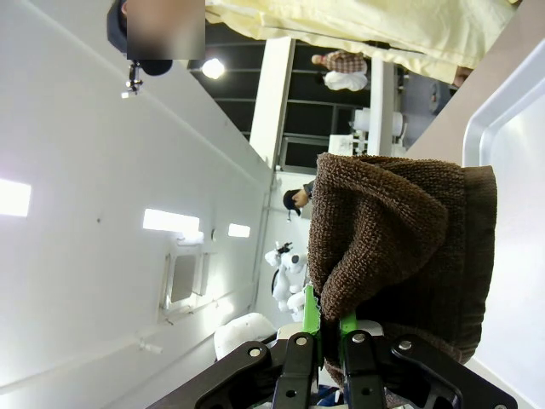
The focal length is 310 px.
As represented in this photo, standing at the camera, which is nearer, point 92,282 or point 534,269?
point 534,269

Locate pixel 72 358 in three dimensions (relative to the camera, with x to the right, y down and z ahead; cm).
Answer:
(-133.3, 98.6, 166.9)

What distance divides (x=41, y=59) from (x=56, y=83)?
0.634 feet

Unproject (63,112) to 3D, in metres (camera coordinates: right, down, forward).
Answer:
(-1.213, -0.604, 1.499)

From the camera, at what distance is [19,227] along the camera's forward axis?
4.222ft

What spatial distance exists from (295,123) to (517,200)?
6230mm

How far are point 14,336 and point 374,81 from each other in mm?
2913

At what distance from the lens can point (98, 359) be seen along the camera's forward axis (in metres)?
1.932

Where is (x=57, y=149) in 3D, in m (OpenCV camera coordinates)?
(-1.236, -0.378, 1.511)

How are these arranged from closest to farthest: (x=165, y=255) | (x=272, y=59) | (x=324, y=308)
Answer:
1. (x=324, y=308)
2. (x=165, y=255)
3. (x=272, y=59)

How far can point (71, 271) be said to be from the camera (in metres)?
1.709

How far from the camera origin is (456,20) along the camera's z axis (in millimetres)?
425

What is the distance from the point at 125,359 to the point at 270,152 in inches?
180.93

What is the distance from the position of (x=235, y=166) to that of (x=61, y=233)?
310.2cm

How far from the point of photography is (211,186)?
375.4 cm

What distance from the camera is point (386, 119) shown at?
1.879 metres

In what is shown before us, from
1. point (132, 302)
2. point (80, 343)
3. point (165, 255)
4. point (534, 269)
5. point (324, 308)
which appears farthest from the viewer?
point (165, 255)

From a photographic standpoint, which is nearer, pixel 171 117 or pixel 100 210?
pixel 100 210

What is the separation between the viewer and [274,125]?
5993 millimetres

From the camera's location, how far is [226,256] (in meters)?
4.451

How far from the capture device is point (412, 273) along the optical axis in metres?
0.112

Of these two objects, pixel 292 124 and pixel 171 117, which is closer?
pixel 171 117

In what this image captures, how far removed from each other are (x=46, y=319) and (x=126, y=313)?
863 millimetres
